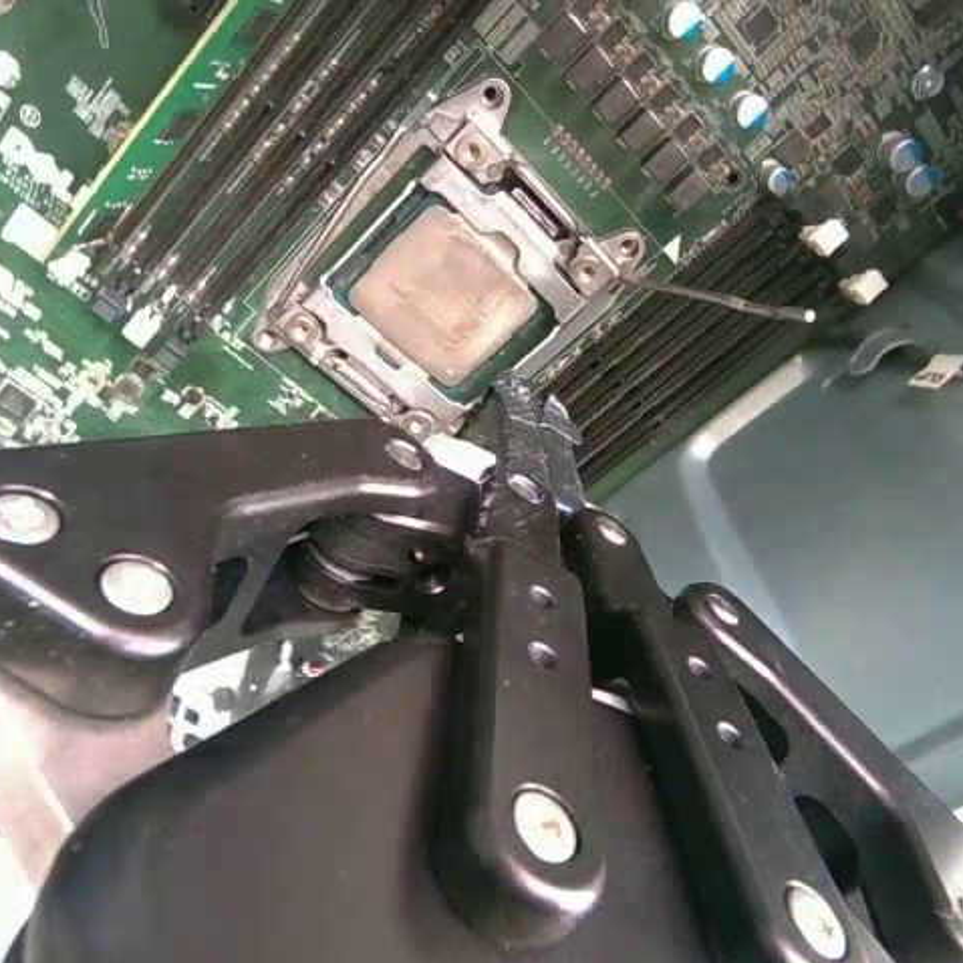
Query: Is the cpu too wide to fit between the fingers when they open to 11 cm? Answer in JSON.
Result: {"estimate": false}
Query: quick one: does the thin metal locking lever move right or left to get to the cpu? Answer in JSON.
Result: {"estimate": "left"}
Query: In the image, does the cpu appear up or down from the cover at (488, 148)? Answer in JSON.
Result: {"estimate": "down"}
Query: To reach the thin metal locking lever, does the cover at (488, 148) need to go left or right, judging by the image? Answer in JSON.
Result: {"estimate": "right"}
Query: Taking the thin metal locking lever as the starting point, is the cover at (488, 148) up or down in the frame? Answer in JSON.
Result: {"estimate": "up"}
